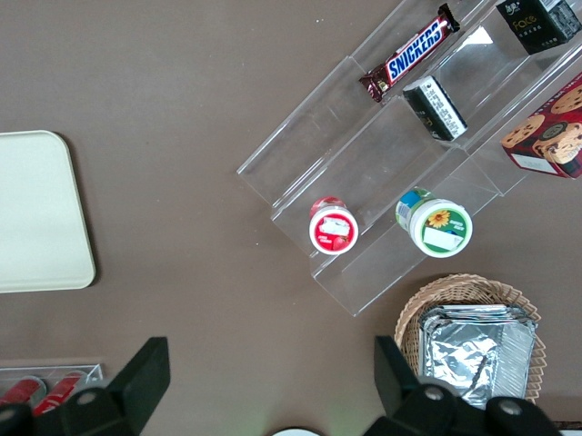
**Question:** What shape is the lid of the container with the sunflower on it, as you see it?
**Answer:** Round

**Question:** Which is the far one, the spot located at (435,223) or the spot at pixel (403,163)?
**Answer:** The spot at pixel (403,163)

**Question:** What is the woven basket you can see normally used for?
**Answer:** Holding or carrying things

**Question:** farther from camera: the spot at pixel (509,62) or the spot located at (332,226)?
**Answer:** The spot at pixel (509,62)

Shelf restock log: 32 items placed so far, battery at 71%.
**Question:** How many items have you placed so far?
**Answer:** 32 items

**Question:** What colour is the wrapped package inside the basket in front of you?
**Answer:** The package is silver.

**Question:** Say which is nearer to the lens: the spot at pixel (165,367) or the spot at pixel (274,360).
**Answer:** The spot at pixel (165,367)

